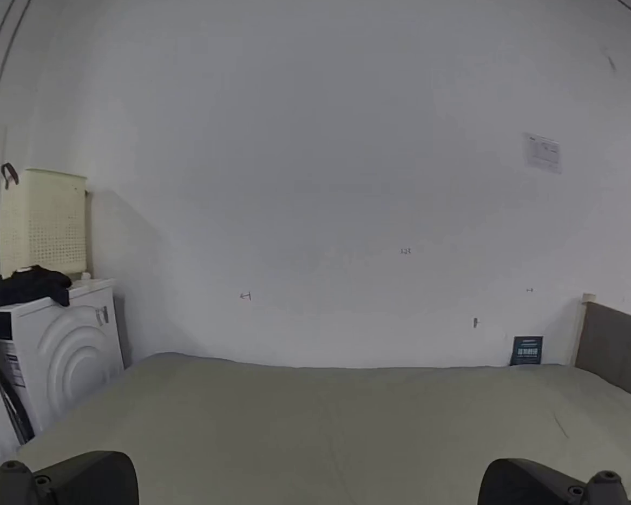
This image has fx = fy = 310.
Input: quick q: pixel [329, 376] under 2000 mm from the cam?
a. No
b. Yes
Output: b
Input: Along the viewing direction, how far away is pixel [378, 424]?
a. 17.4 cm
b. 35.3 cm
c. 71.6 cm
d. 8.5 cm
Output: c
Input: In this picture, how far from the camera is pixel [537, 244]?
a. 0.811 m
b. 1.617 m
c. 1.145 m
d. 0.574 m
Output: c
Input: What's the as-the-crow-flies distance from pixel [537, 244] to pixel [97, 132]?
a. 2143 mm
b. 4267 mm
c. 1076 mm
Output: a
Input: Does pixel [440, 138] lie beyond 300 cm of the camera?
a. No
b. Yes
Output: a
